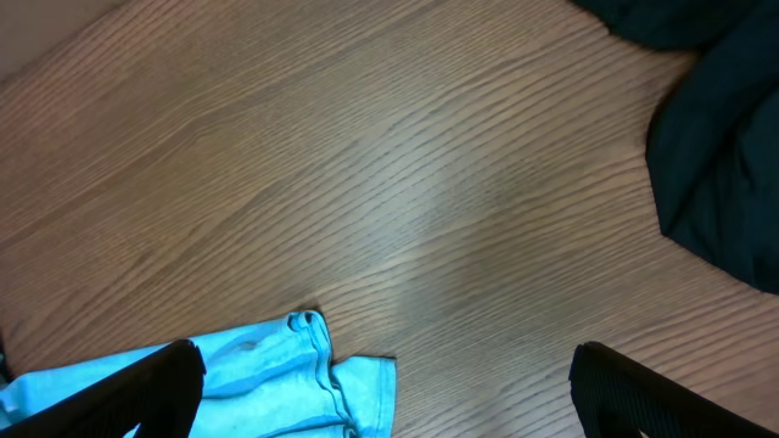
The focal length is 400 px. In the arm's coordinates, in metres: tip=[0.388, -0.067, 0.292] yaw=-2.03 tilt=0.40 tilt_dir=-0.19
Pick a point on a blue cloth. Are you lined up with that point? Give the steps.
Blue cloth: at (276, 394)
Going straight down, the gripper lands at: (421, 238)
Error right in the picture ≈ -0.147 m
Error up in the picture ≈ -0.165 m
Picture right, in the arm's axes = (cos(yaw), sin(yaw)) = (cos(-2.03), sin(-2.03)) = (-0.443, -0.896)
Picture up, in the arm's axes = (-sin(yaw), cos(yaw)) = (0.896, -0.443)
Move = error right × picture right + error up × picture up = -0.147 × (-0.443, -0.896) + (-0.165) × (0.896, -0.443) = (-0.083, 0.205) m
Target = tip + move = (0.388, -0.067) + (-0.083, 0.205) = (0.305, 0.138) m
Distance to move = √((-0.083)² + 0.205²) = 0.221 m
Lined up (within 0.02 m)? 0.221 ≥ 0.02, so no
